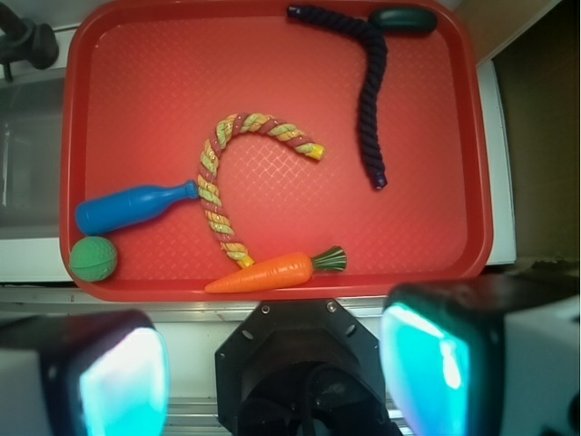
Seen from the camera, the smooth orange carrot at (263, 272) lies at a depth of 25.7 centimetres.
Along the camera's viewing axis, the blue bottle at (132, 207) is 25.6 centimetres out.
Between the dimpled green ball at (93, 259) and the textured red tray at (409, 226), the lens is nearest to the dimpled green ball.
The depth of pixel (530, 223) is 28.5 centimetres.
